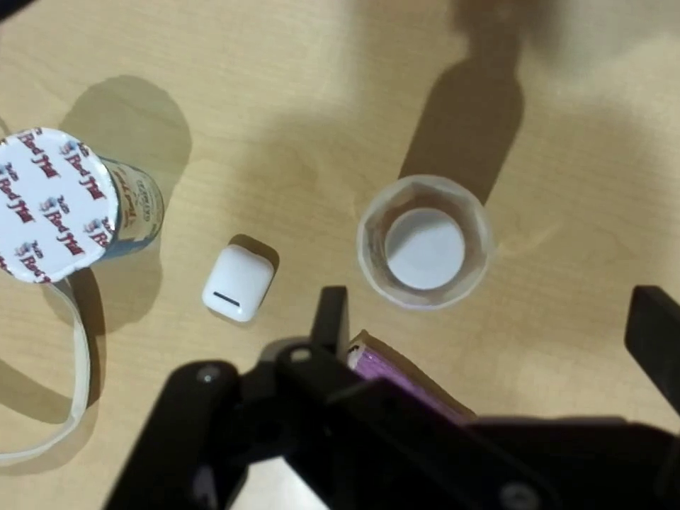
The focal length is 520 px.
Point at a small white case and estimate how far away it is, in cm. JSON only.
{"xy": [241, 275], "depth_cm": 39.1}
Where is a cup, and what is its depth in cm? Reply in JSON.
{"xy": [65, 206], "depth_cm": 32.8}
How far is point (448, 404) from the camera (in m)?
0.407
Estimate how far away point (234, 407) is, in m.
0.106
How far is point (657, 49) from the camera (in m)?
0.381
